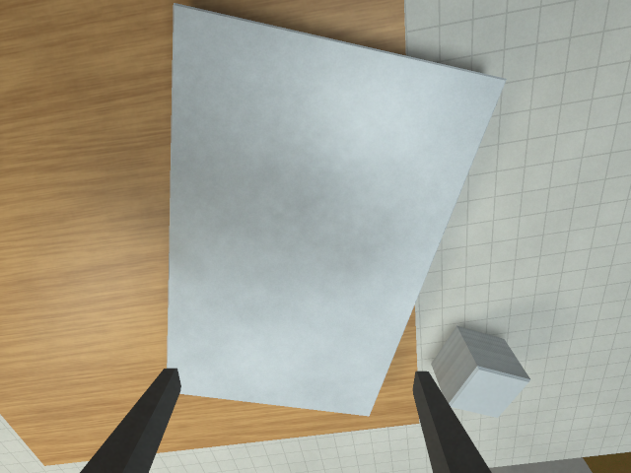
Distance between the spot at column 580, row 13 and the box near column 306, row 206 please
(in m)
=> 0.159 m.
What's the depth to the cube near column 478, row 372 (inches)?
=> 9.1 in.
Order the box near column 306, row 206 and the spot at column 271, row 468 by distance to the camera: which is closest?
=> The box near column 306, row 206.
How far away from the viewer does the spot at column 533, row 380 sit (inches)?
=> 11.5 in.
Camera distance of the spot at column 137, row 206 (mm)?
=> 216 mm.
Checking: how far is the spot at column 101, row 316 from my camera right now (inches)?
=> 10.0 in.
